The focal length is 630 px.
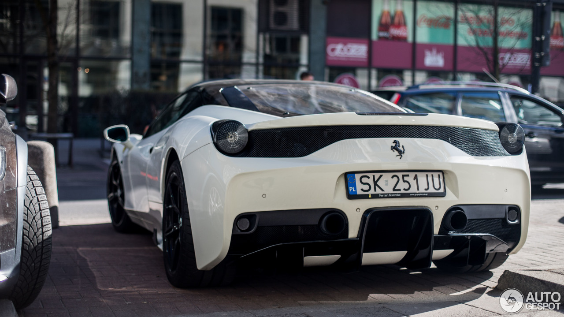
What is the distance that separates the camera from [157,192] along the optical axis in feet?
14.0

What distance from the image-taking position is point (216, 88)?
4371mm

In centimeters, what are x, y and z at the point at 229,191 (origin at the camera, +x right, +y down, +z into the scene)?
(-26, 16, 315)

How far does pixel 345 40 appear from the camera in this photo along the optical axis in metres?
21.7

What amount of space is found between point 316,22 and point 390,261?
60.9 ft

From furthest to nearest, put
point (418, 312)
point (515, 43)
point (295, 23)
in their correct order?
1. point (295, 23)
2. point (515, 43)
3. point (418, 312)

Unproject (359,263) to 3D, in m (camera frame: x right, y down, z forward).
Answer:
(0.41, 0.56, 3.35)

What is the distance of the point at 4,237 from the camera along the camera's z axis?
2822 millimetres

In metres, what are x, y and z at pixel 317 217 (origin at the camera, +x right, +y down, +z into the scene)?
(0.18, 0.30, 3.24)

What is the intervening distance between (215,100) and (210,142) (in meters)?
0.83

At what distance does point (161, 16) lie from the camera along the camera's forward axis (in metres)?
19.8

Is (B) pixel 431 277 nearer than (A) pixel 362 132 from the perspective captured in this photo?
No

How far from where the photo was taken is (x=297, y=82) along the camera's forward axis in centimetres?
473

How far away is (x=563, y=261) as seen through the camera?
179 inches

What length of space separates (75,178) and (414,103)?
20.0ft

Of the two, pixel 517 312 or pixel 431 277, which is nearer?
pixel 517 312

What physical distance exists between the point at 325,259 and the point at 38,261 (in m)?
1.46

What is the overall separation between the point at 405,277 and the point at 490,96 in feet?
17.4

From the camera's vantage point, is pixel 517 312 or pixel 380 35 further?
pixel 380 35

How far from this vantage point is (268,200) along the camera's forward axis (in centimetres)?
319

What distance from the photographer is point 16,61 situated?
19.0m

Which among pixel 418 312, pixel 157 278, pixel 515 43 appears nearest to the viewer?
pixel 418 312

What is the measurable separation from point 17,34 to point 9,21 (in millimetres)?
938
